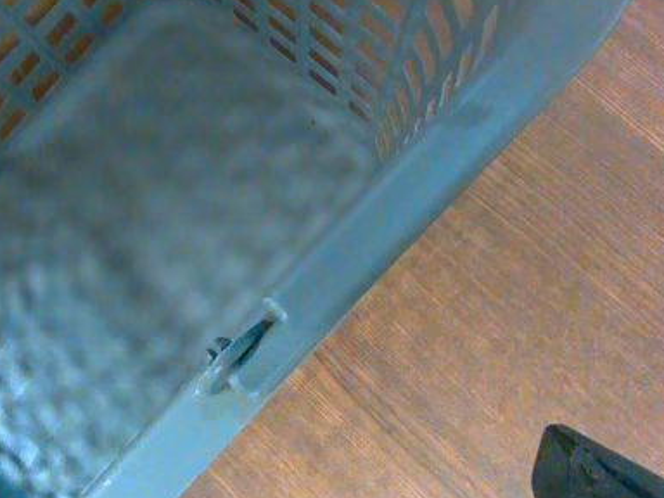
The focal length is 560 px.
### Now find how far the point at column 611, row 426 is from the point at column 291, row 28. Answer in cm. Just the number.
33.2

### what is distance of the point at column 291, row 28 to the camera
Answer in cm. Just the number.
35.5

### How far into the scene is the point at column 344, row 78, counting from the camera, in cm? Just the number.
35.8

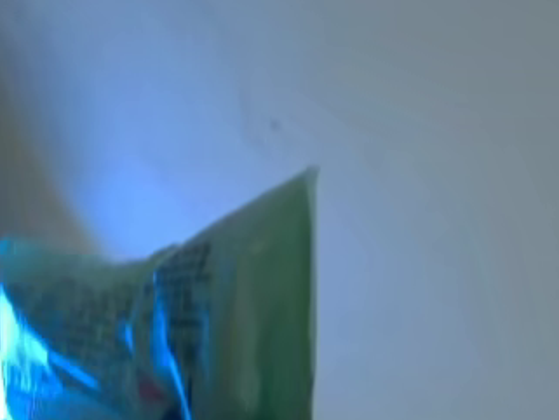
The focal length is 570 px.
### Now find how far the point at column 521, row 117 is from the point at column 518, row 100. Answer in cm. Just the number.
0.5

### what is distance of the point at column 201, row 183 to the camera
Answer in cm. Just the number.
19.9

### How far into the scene is the point at column 404, row 309, counting from the camera, in cm? Just the number.
20.1

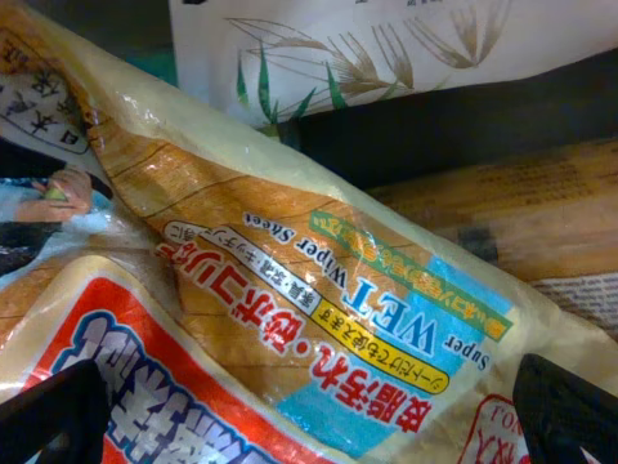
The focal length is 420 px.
### Now find how far the point at column 180, row 360 is from the point at column 460, row 83. Answer in cm. Just the number.
8.9

### what is distance of the point at column 522, row 150 to the camera
Answer in cm. Just the number.
13.1

### How far into the scene is the point at column 240, row 192, counting from the camera, in cm? Just the number.
9.4

